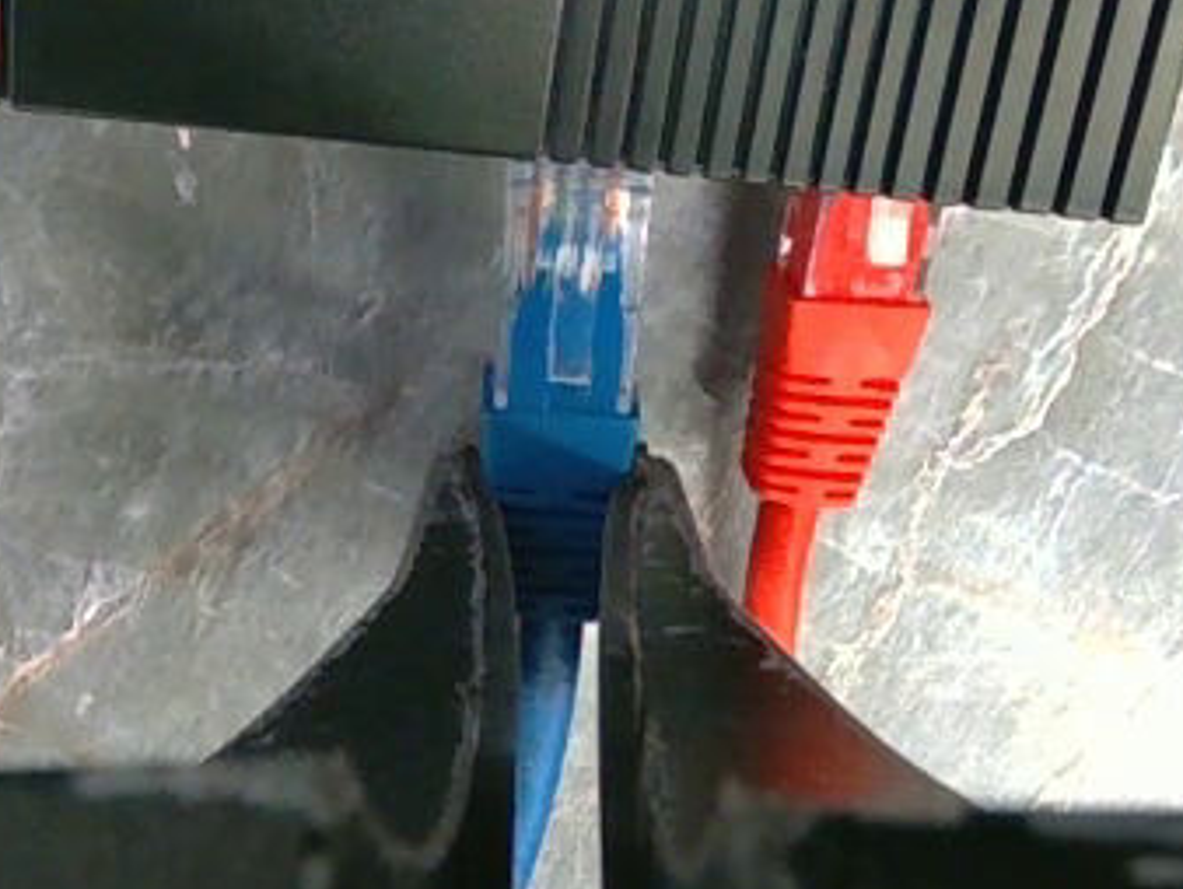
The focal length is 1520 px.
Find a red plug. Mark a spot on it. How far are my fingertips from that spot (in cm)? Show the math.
Where the fingertips would meet: pixel (567, 484), depth ≈ 14.9 cm
Red plug: pixel (845, 309), depth ≈ 13.5 cm
Ahead = object depth − fingertip depth = 13.5 − 14.9 = -1.4 cm
Right of the fingertips ≈ 2.5 cm
Down from the fingertips ≈ -1.7 cm
Distance = √(ahead² + right² + down²) = √((-1.4)² + 2.5² + (-1.7)²) = 3.3 cm
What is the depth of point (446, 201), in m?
0.14
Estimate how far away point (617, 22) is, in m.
0.11
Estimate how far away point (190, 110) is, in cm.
10.8
